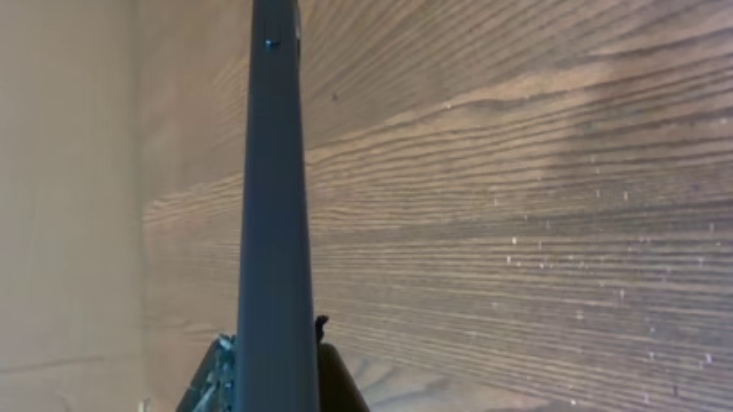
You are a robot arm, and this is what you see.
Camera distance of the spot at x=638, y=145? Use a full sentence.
Looking through the camera, the spot at x=638, y=145 is about 0.266 metres away.
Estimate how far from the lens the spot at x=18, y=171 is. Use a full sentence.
The camera is separated from the spot at x=18, y=171 by 0.795 metres.
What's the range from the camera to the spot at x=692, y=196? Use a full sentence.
Measured from the camera, the spot at x=692, y=196 is 0.250 metres away.
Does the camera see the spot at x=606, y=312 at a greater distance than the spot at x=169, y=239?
no
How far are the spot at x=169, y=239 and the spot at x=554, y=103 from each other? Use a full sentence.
The distance of the spot at x=169, y=239 from the spot at x=554, y=103 is about 0.614 metres.
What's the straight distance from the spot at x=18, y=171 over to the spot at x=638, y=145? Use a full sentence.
The straight-line distance between the spot at x=18, y=171 and the spot at x=638, y=145 is 0.821 metres.
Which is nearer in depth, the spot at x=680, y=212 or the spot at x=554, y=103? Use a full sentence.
Looking at the spot at x=680, y=212 and the spot at x=554, y=103, what sits nearer the lens is the spot at x=680, y=212.
